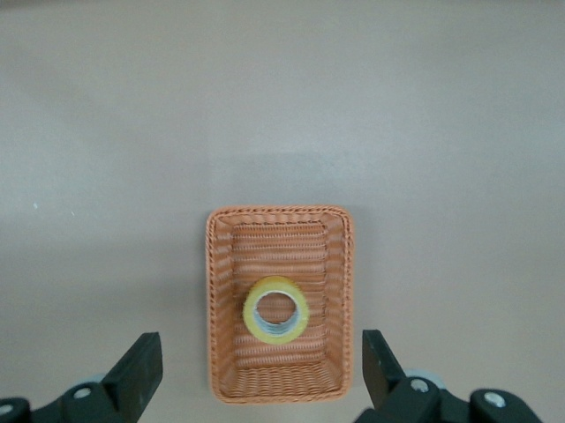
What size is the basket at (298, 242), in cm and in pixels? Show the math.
Physical span ≈ 33.6 cm
Edge pixels: (279, 206), (281, 402)
Apparent span = √((281 − 279)² + (402 − 206)²) = 196 px
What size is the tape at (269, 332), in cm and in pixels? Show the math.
Physical span ≈ 11.7 cm
Edge pixels: (276, 276), (276, 344)
Apparent span = 344 − 276 = 68 px
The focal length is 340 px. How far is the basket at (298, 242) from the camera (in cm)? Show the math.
Depth = focal length × physical span ÷ apparent span = 340 × 33.6 ÷ 196 = 58.3 cm
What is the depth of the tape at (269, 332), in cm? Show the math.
Depth = focal length × physical span ÷ apparent span = 340 × 11.7 ÷ 68 = 58.5 cm
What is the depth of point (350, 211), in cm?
62.2
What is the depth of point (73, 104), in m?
0.59
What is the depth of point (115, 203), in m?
0.60
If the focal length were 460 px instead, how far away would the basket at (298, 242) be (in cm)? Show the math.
Depth = focal length × physical span ÷ apparent span = 460 × 33.6 ÷ 196 = 78.9 cm
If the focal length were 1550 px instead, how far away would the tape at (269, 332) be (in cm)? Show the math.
Depth = focal length × physical span ÷ apparent span = 1550 × 11.7 ÷ 68 = 266.7 cm
